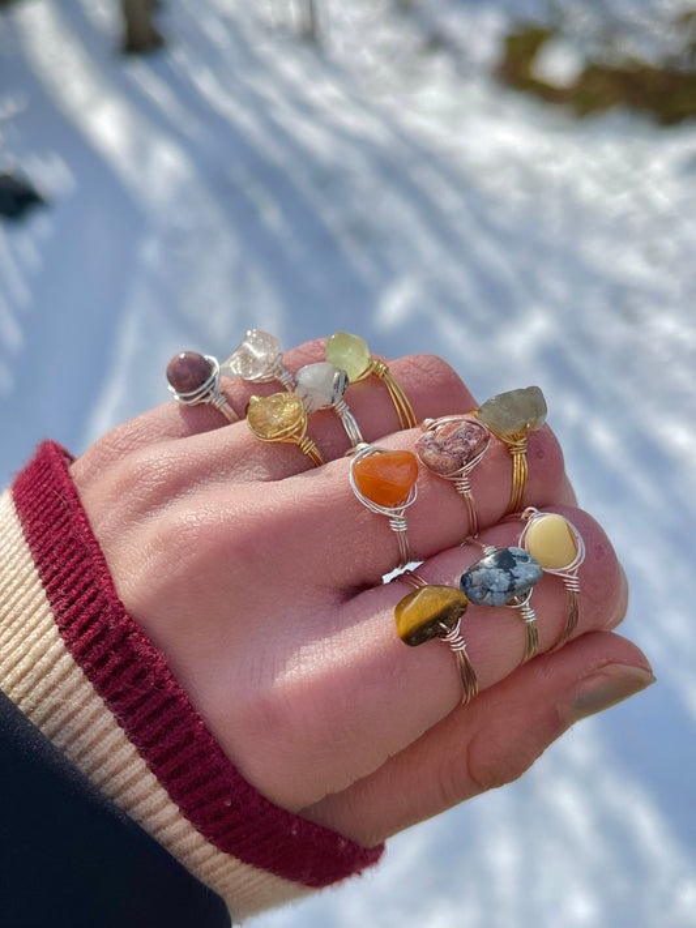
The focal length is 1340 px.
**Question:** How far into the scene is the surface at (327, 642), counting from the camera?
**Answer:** 22.4cm.

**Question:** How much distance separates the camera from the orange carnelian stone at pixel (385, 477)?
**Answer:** 23.2cm.

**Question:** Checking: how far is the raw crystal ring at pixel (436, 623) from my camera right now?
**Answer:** 21.8cm.

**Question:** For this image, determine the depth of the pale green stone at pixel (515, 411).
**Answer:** 24.0cm.

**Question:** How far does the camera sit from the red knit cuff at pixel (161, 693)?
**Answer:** 21.7cm.

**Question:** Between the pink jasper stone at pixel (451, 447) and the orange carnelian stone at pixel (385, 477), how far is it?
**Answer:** 1.3cm.

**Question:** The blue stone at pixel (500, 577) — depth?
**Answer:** 22.1cm.

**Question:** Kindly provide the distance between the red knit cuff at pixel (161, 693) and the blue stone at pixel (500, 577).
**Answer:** 5.9cm.

